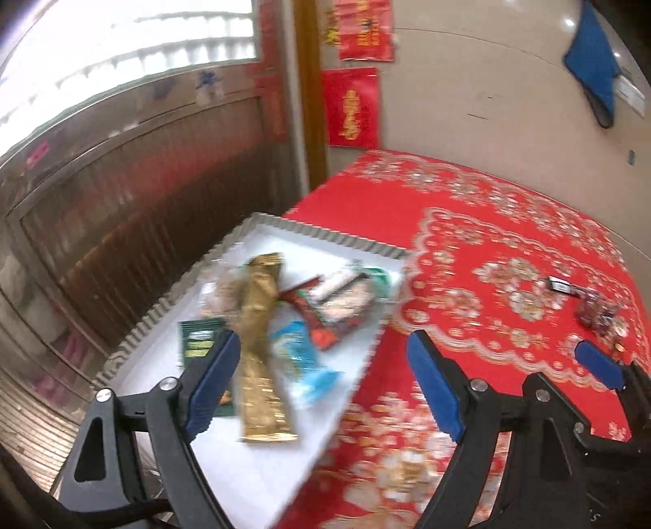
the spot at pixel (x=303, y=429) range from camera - 17.8 cm
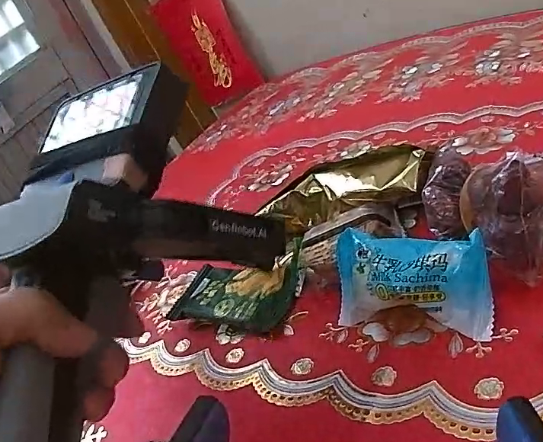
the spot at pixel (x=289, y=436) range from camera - 20.0 cm
